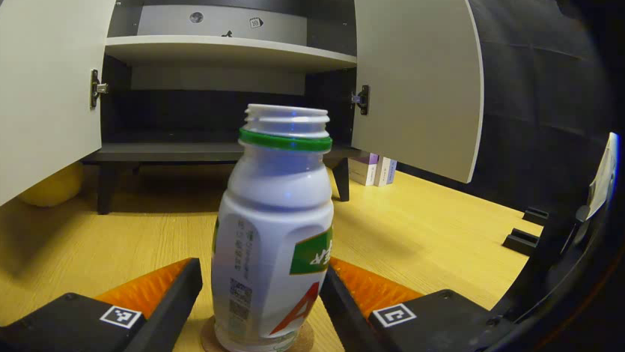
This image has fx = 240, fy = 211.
Operator: Tell me how far into the scene the white bottle at (277, 235) sits, measured from the camera. Measure in inches. Roughly is fine.
Robot: 3 inches
Operator: Tell me how far into the scene the surface at (275, 10) sits, measured from the camera. Measure in inches. Roughly is fine.
Robot: 20 inches
Operator: Tell me how far into the scene the surface at (300, 73) sits, measured from the camera. Measure in inches. Roughly is fine.
Robot: 22 inches
Operator: Tell me how far into the scene the surface at (321, 1) sits, measured from the camera. Measure in inches. Roughly is fine.
Robot: 18 inches
Operator: Tell me how far into the scene the surface at (74, 261) sits, measured from the camera. Measure in inches. Roughly is fine.
Robot: 7 inches
Operator: Tell me how far into the scene the surface at (397, 62) sits, measured from the camera. Measure in inches. Roughly is fine.
Robot: 13 inches
Operator: Estimate the distance that separates the surface at (397, 62) and the white bottle at (277, 235). Measure in inches. Roughly is fine.
Robot: 14 inches
Operator: Depth comparison between the surface at (447, 93) and the surface at (335, 57): which is farther?
Robot: the surface at (335, 57)
